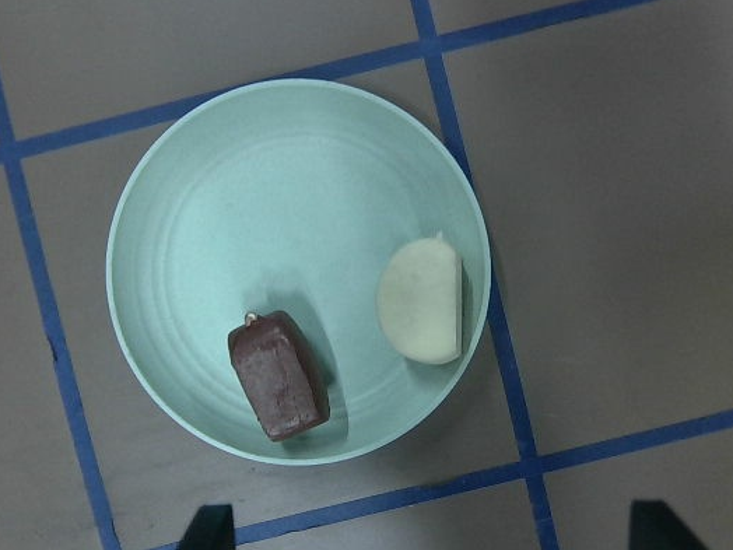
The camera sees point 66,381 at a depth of 36.8 centimetres.
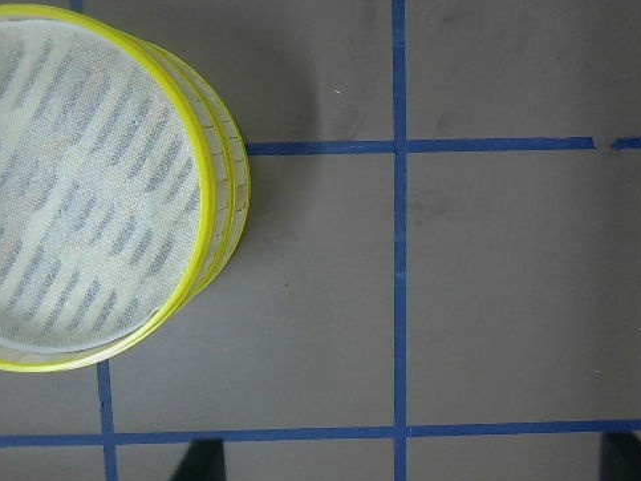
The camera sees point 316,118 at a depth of 47.3 centimetres.
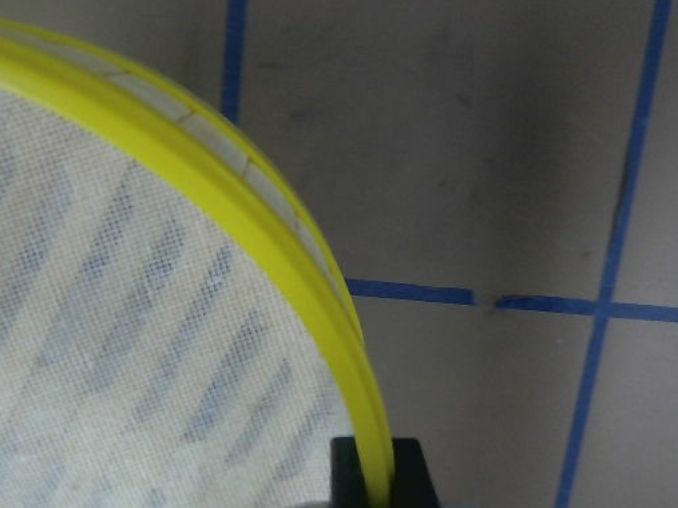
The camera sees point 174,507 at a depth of 16.7 centimetres.
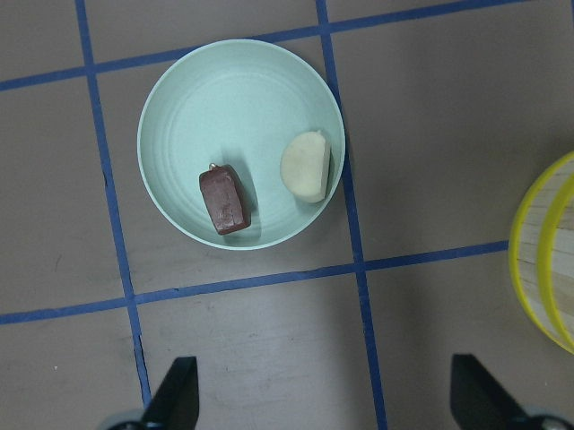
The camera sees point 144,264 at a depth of 43.4 centimetres.
